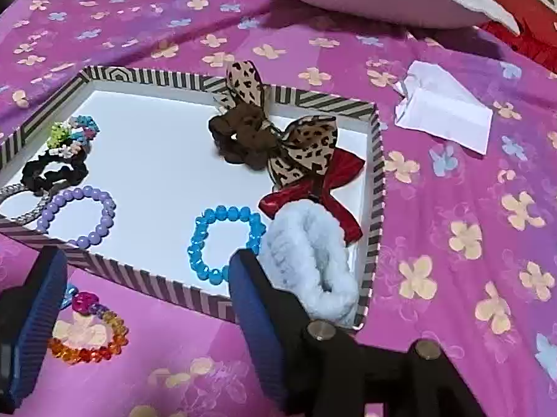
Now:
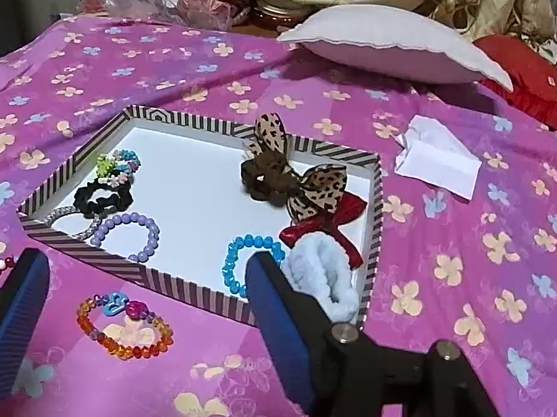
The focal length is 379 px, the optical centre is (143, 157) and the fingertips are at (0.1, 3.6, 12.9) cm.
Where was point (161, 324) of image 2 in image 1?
[114, 320]
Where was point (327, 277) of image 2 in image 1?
[316, 259]
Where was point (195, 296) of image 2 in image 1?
[150, 286]
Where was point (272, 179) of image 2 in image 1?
[247, 137]
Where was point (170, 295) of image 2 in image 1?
[125, 284]
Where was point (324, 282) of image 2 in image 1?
[313, 266]
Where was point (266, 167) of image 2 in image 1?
[239, 122]
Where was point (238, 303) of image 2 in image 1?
[202, 295]
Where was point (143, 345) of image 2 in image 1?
[92, 346]
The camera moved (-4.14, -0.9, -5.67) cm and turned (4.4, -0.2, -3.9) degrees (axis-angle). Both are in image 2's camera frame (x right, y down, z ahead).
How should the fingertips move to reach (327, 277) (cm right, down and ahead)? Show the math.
In image 1: (316, 259)
Lens distortion: too large to triangulate
Estimated depth ≈ 25.2 cm
Right of the camera ≈ 13.9 cm
Down from the camera ≈ 9.1 cm
From the fingertips = (right, down, depth) − fingertips = (13.9, 9.1, 25.2) − (0.1, 3.6, 12.9) = (13.8, 5.5, 12.3) cm
If I closed now, would that point be between the fingertips? no
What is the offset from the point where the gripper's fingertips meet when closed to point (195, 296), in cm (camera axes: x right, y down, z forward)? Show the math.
In image 1: (150, 286)
Lens distortion: small
With the camera's turn undone = (150, 286) rotated by (-4.4, 0.2, 3.9) degrees = (141, 320)
Parallax in x = 141 − 195 = -54 px
Pixels from centre = 141 − 143 = -2 px
Depth = (focal length × move right − pixels from centre × move ahead) / parallax = (379 × (-4.14) − (-2) × (-5.67)) / (-54) = (-1569.06 − 11.34) / (-54) = -1580.4 / (-54) = 29.3 cm
Right of the camera ≈ 4.2 cm
Down from the camera ≈ 11.4 cm
From the fingertips = (right, down, depth) − fingertips = (4.2, 11.4, 29.3) − (0.1, 3.6, 12.9) = (4.1, 7.8, 16.4) cm
If I closed now, would that point be between the fingertips? no
